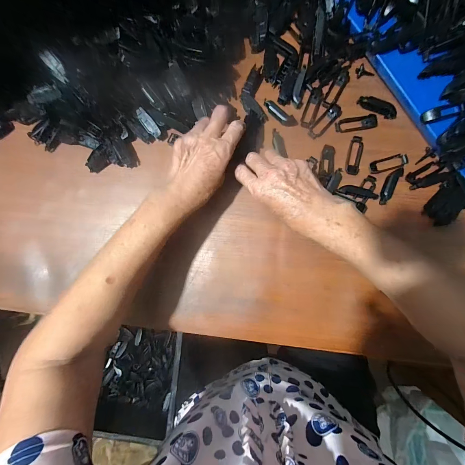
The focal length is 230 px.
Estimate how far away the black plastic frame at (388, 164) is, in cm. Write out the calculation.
Edge pixels: (369, 169), (408, 158)
Real span: about 5.8 cm
Apparent span = sqrt((408 - 369)^2 + (169 - 158)^2) = 41 px
Distance from the camera = focal length * real span / apparent span = 230 * 5.8 / 41 = 32.5 cm
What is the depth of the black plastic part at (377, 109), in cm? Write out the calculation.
Edge pixels: (359, 98), (396, 115)
Real span: about 6.0 cm
Apparent span = sqrt((396 - 359)^2 + (115 - 98)^2) = 41 px
Distance from the camera = focal length * real span / apparent span = 230 * 6.0 / 41 = 33.7 cm
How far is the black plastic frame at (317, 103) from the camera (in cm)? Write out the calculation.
Edge pixels: (319, 86), (304, 128)
Real span: about 6.5 cm
Apparent span = sqrt((319 - 304)^2 + (128 - 86)^2) = 45 px
Distance from the camera = focal length * real span / apparent span = 230 * 6.5 / 45 = 33.2 cm
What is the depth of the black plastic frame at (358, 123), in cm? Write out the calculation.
Edge pixels: (334, 127), (377, 120)
Real span: about 6.4 cm
Apparent span = sqrt((377 - 334)^2 + (127 - 120)^2) = 44 px
Distance from the camera = focal length * real span / apparent span = 230 * 6.4 / 44 = 33.5 cm
